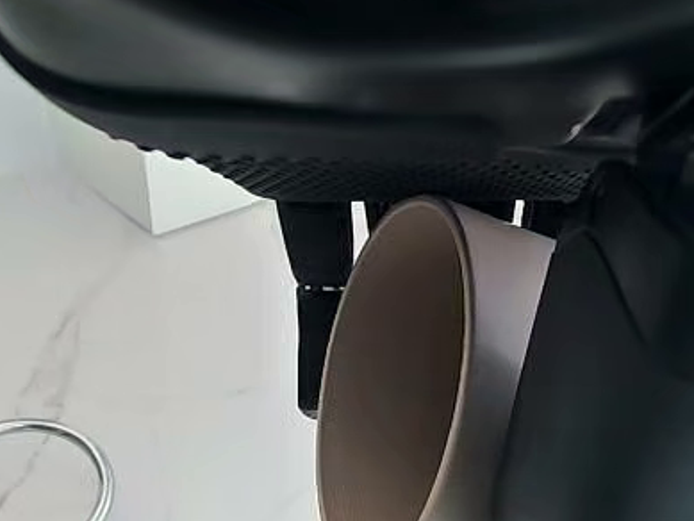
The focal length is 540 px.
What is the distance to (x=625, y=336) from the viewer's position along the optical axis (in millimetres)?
57

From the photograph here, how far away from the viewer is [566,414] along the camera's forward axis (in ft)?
0.213

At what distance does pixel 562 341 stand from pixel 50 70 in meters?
0.064

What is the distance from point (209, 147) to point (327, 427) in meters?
0.095

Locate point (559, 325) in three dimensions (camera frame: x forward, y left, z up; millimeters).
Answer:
(67, -27, -8)

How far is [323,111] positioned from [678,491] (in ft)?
0.196

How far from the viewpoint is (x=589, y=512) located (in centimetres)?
6.4

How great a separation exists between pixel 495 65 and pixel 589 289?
2.9 centimetres

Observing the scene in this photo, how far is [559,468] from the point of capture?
6.7cm

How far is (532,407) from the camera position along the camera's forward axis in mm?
71

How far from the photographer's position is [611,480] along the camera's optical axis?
6.1 cm

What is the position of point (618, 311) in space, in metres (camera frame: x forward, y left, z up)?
(0.058, -0.031, -0.006)

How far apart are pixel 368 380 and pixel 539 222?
62mm

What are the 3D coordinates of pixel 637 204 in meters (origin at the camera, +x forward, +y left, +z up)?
(0.056, -0.032, 0.006)

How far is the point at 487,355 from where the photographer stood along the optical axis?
3.41 inches

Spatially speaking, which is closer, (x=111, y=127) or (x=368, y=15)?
(x=368, y=15)

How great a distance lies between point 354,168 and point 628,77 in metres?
0.066

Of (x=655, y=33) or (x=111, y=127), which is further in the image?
(x=111, y=127)

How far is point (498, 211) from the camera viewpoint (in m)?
0.135

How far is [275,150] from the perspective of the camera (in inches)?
2.88
